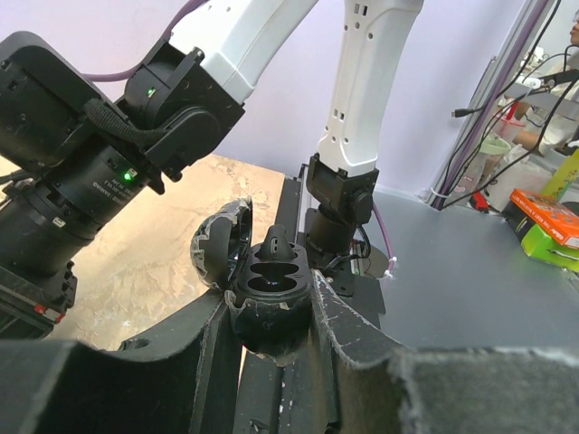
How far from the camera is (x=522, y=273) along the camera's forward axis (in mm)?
625

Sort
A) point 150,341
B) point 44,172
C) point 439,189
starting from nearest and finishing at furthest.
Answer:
point 150,341, point 44,172, point 439,189

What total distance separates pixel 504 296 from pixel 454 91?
0.385m

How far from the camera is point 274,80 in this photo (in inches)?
26.92

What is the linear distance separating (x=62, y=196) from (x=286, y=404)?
25.0 centimetres

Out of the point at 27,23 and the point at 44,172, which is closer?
the point at 44,172

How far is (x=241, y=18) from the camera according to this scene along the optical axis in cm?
24.2

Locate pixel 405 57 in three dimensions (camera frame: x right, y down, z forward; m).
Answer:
(0.203, -0.299, 0.644)

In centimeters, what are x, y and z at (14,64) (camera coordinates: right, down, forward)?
(-14.5, -8.0, 18.1)

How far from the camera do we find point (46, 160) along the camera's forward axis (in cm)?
21.1

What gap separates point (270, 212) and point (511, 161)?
1.910ft

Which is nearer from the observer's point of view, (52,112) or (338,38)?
(52,112)

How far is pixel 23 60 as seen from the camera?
7.14 inches

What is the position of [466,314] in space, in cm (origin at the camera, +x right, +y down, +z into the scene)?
(23.8, 13.1, 48.7)

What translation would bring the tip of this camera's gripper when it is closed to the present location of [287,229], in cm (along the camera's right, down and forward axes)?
(-0.5, -1.0, 41.7)

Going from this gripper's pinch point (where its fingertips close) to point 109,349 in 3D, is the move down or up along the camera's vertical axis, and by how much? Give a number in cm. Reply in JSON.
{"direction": "down", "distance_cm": 9.5}

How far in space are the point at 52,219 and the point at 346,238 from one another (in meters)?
0.351

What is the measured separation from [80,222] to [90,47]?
605 mm

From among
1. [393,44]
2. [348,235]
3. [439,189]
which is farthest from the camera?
[439,189]

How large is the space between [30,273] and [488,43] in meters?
0.740

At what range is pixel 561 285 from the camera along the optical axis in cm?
62.3

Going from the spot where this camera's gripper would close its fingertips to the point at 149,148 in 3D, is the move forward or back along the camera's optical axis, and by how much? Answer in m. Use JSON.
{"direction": "forward", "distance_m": 0.087}

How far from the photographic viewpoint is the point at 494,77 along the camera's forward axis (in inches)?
25.03

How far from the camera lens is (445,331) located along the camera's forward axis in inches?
17.61

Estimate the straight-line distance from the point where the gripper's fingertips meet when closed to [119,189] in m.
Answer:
0.156

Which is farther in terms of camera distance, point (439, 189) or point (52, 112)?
point (439, 189)

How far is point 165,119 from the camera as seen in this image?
23.8 centimetres
